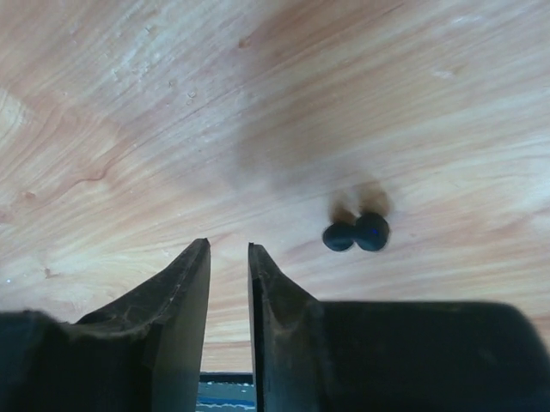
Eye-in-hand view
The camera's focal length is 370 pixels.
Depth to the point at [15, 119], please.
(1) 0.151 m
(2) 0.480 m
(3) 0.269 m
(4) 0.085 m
1
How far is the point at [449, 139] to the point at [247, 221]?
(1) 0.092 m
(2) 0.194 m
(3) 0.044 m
1
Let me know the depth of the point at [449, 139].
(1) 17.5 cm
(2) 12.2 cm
2
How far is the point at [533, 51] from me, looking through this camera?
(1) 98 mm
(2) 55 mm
1
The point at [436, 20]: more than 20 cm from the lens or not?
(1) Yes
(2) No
2
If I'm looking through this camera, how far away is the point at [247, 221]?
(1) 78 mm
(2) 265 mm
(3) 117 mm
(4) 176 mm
4
